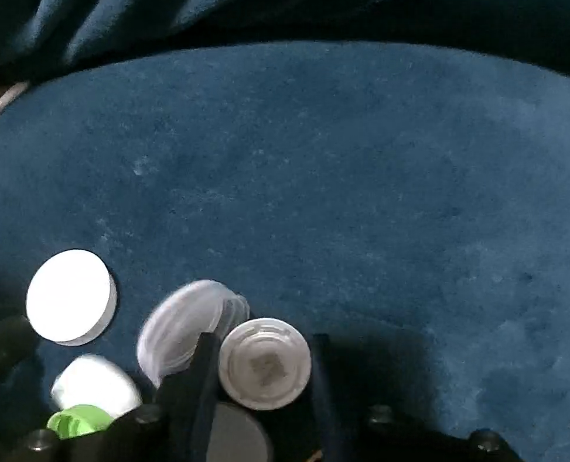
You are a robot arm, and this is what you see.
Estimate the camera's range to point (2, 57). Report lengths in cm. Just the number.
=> 23.0
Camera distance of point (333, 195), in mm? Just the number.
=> 141
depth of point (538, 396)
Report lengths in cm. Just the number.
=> 9.4
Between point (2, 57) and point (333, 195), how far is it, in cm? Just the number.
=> 33.0
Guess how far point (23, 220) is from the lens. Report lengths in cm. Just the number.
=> 14.5
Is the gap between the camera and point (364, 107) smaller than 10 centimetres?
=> No.
